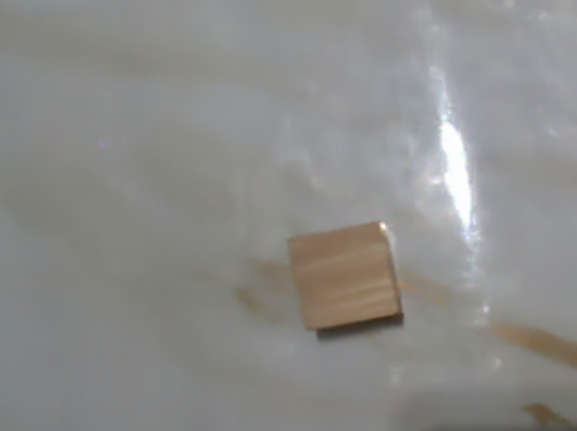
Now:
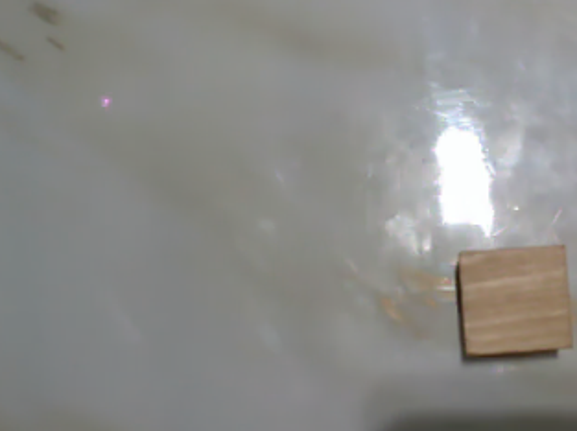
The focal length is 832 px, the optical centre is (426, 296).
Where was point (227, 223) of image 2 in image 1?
[87, 238]
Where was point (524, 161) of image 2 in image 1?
[350, 150]
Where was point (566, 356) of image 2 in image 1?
[409, 323]
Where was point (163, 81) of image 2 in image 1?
[12, 116]
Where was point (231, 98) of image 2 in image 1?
[76, 124]
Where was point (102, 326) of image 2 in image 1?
out of view
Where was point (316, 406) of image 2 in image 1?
[188, 394]
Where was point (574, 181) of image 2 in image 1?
[397, 163]
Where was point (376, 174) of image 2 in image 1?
[218, 177]
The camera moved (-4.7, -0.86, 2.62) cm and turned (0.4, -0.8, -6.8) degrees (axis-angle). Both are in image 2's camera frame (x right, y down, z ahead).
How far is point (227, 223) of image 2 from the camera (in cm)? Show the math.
Same point in image 1: (87, 238)
Lens distortion: small
Corrected for the turn = (87, 238) rotated by (-0.4, 0.8, 6.8) degrees = (109, 205)
Disparity in x = 109 - 227 = -118 px
Pixels from centre = 109 - 426 = -317 px
Depth = (focal length * move right - pixels from centre * move ahead) / disparity = (832 * (-4.7) - (-317) * 2.62) / (-118) = (-3910.4 - (-830.54)) / (-118) = -3079.86 / (-118) = 26.1 cm
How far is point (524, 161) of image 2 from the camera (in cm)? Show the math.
Same point in image 1: (350, 150)
Lens distortion: small
Corrected for the turn = (350, 150) rotated by (-0.4, 0.8, 6.8) degrees = (379, 149)
Disparity in x = 379 - 524 = -145 px
Pixels from centre = 379 - 426 = -47 px
Depth = (focal length * move right - pixels from centre * move ahead) / disparity = (832 * (-4.7) - (-47) * 2.62) / (-145) = (-3910.4 - (-123.14)) / (-145) = -3787.26 / (-145) = 26.1 cm
